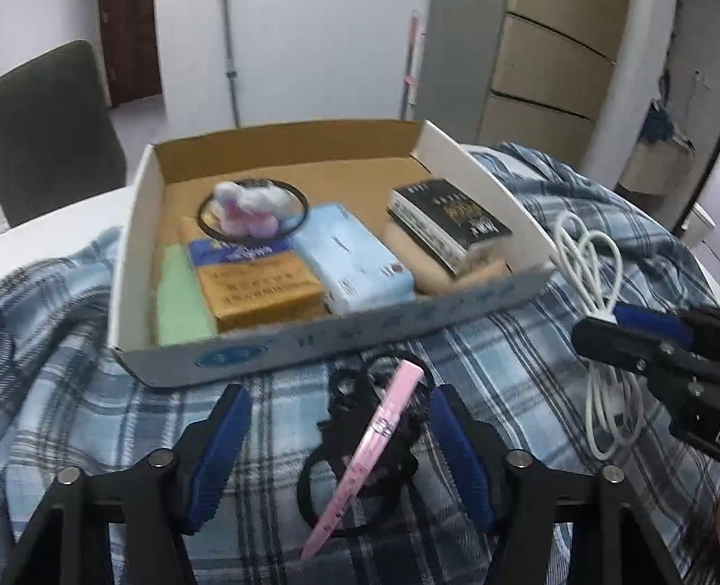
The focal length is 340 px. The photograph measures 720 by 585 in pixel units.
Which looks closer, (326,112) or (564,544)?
(564,544)

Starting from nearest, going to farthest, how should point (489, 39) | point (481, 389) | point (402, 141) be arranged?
point (481, 389) < point (402, 141) < point (489, 39)

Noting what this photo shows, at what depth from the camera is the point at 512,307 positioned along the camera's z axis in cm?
20.3

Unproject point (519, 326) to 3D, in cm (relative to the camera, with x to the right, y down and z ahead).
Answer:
(9.8, 2.0, 19.3)

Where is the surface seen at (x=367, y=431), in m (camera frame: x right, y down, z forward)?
(0.003, 0.051, 0.120)

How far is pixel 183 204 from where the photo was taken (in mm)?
221

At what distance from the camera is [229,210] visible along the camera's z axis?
6.28 inches

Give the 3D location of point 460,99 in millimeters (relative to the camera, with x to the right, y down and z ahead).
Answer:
(327, -616, 939)

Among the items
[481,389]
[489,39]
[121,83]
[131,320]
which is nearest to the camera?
[131,320]

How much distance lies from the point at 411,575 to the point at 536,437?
0.297 ft

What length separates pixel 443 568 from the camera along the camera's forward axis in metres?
0.101

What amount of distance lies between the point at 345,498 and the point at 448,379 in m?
0.083

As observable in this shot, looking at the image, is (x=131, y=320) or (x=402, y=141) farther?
(x=402, y=141)

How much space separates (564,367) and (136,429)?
9.11 inches

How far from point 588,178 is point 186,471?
1675 millimetres

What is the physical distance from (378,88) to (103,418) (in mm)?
1342

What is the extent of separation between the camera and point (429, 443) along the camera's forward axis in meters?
0.139

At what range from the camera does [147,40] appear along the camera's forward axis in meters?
2.220

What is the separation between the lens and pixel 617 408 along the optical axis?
0.421 ft

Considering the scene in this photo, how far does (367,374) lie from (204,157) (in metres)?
0.207

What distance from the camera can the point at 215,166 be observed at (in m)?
0.242

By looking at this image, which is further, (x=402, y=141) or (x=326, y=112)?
(x=326, y=112)

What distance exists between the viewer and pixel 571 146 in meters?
0.959
